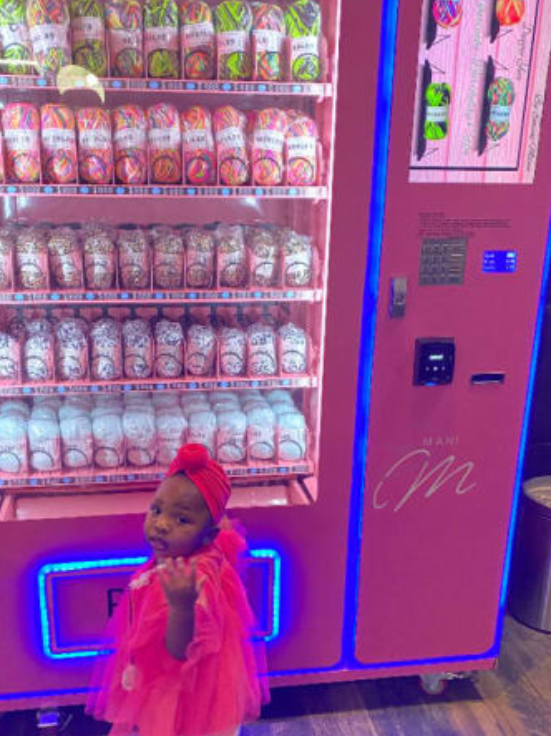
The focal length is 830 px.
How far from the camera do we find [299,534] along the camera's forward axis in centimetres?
252

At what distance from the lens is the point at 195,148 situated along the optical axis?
234 cm

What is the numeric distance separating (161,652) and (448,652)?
114 cm

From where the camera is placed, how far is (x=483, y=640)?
276 centimetres

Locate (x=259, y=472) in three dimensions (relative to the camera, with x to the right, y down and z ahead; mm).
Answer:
(-49, 325, 2551)

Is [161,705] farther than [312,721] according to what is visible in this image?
No

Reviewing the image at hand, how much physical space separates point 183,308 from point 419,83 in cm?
97

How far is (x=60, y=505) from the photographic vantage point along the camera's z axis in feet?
8.08

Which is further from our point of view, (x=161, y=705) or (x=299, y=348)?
(x=299, y=348)

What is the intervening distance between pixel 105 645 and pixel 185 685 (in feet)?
1.29

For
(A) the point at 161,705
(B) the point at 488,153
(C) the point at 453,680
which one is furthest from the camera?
(C) the point at 453,680

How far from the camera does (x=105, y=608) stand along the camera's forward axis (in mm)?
2465

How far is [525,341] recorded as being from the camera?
8.28 ft

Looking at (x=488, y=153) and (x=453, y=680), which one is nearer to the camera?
(x=488, y=153)

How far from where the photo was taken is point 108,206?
263 centimetres

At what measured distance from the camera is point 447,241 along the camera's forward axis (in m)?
2.39

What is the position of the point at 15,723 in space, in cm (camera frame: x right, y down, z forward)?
(-85, 116, 260)

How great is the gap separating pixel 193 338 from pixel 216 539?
0.65 metres

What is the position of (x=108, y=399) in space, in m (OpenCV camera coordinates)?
(-0.53, 0.10, 2.64)

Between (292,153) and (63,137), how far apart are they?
0.63 m

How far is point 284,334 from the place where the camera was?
253 centimetres

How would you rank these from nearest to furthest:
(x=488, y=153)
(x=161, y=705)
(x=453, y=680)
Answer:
(x=161, y=705)
(x=488, y=153)
(x=453, y=680)

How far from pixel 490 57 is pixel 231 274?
2.99 feet
